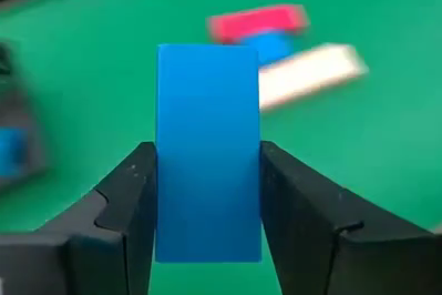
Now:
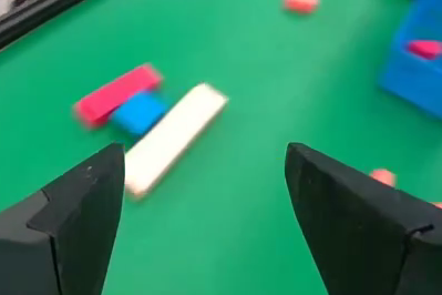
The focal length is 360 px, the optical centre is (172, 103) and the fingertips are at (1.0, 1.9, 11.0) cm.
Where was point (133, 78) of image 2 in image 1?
[270, 15]
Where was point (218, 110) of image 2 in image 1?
[343, 78]
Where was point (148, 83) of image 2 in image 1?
[284, 25]
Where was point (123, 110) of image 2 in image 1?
[250, 40]
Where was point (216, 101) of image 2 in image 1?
[343, 68]
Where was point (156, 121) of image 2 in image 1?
[279, 60]
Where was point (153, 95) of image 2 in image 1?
[286, 37]
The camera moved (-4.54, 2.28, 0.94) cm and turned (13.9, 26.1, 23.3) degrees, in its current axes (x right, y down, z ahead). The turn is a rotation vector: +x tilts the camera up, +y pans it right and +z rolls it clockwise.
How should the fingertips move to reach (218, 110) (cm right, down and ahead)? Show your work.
Match in image 1: (343, 78)
Lens distortion: small
Without the rotation = (343, 78) rotated by (-13.9, -26.1, -23.3) degrees = (167, 135)
Parallax in x = 167 - 218 = -51 px
Pixels from centre = 167 - 172 = -5 px
Depth = (focal length * move right - pixels from centre * move ahead) / parallax = (360 * (-4.54) - (-5) * 0.94) / (-51) = (-1634.4 - (-4.7)) / (-51) = -1629.7 / (-51) = 32.0 cm
Right of the camera = (x - centre x) * depth / focal length = (218 - 172) * 32.0 / 360 = 4.1 cm
Down from the camera = (y - centre y) * depth / focal length = (110 - 103) * 32.0 / 360 = 0.6 cm
Offset = (right, down, depth) - fingertips = (4.1, 0.6, 32.0) - (1.0, 1.9, 11.0) = (3.1, -1.3, 21.0) cm
Between the fingers? no
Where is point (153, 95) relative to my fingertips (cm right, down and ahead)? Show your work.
Match in image 1: (286, 37)
Lens distortion: small
Without the rotation = (286, 37) rotated by (-13.9, -26.1, -23.3) degrees = (105, 120)
Parallax in x = 105 - 153 = -48 px
Pixels from centre = 105 - 172 = -67 px
Depth = (focal length * move right - pixels from centre * move ahead) / parallax = (360 * (-4.54) - (-67) * 0.94) / (-48) = (-1634.4 - (-62.98)) / (-48) = -1571.42 / (-48) = 32.7 cm
Right of the camera = (x - centre x) * depth / focal length = (153 - 172) * 32.7 / 360 = -1.7 cm
Down from the camera = (y - centre y) * depth / focal length = (95 - 103) * 32.7 / 360 = -0.7 cm
Offset = (right, down, depth) - fingertips = (-1.7, -0.7, 32.7) - (1.0, 1.9, 11.0) = (-2.7, -2.6, 21.7) cm
Between the fingers? no
